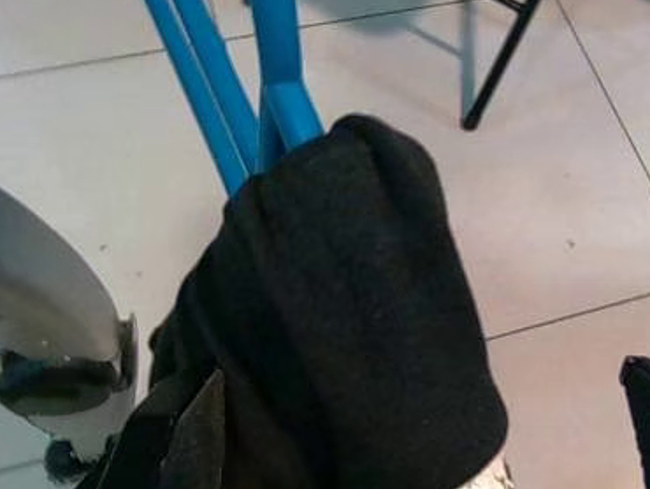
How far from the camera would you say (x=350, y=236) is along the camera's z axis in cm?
10.6

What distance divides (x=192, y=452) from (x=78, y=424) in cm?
55.2

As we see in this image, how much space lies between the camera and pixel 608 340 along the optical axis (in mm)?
857

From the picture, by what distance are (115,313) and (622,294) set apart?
63.9 centimetres

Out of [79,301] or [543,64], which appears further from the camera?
[543,64]

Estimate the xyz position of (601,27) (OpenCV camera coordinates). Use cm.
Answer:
(42.4, -33.1, 107.4)

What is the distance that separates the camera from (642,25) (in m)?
1.079

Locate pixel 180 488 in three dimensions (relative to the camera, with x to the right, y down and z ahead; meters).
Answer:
(-0.018, 0.030, 0.085)

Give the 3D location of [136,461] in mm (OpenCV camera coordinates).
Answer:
(-22, 25, 82)

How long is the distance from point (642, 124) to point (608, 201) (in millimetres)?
145

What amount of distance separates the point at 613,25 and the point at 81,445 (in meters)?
0.947

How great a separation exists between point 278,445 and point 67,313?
396 mm

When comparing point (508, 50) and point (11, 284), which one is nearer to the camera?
point (11, 284)

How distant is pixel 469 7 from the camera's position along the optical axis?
3.533 ft

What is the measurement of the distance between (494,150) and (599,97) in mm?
191

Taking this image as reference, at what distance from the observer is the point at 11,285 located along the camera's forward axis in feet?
1.386

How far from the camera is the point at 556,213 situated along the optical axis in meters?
0.933

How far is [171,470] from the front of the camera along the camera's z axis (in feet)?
0.274

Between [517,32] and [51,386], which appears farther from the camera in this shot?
[517,32]

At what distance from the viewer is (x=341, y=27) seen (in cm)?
104.8

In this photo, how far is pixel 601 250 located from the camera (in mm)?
912
